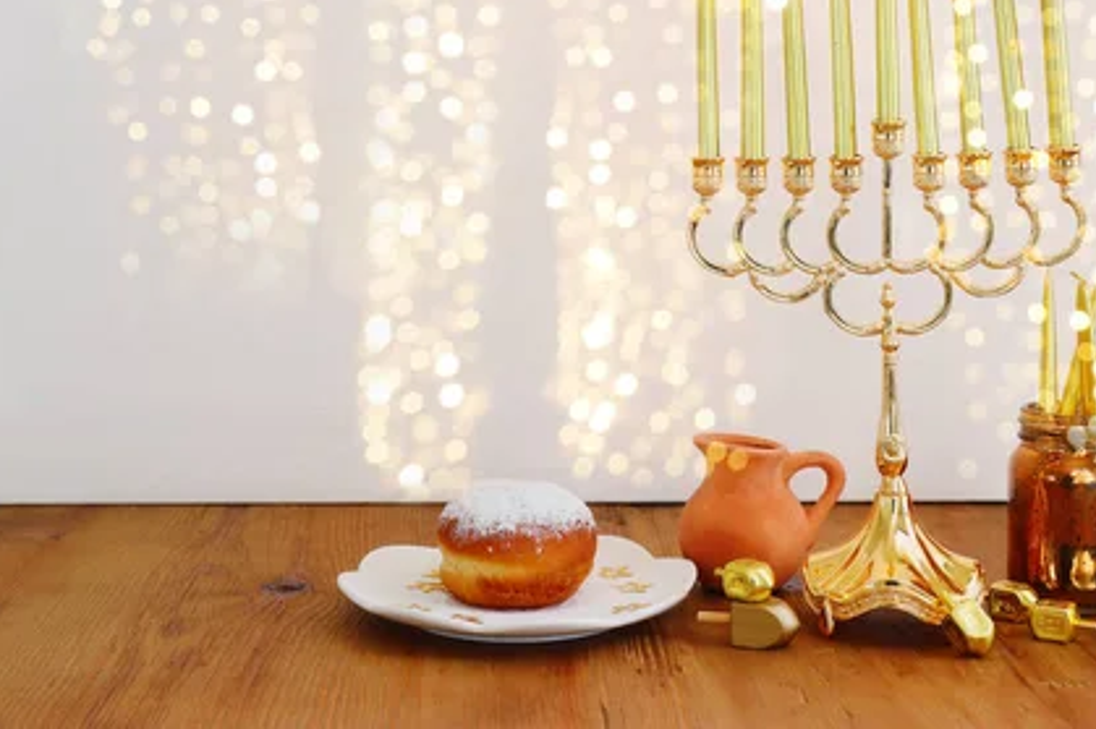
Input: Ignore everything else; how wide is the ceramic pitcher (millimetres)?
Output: I'd say 85 millimeters.
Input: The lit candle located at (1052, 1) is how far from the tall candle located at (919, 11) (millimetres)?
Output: Close to 67 millimeters.
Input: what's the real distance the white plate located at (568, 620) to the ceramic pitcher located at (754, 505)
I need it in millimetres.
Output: About 139 millimeters.
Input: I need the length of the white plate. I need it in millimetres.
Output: I'd put the white plate at 173 millimeters.
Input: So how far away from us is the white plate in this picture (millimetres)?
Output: That's 1146 millimeters.
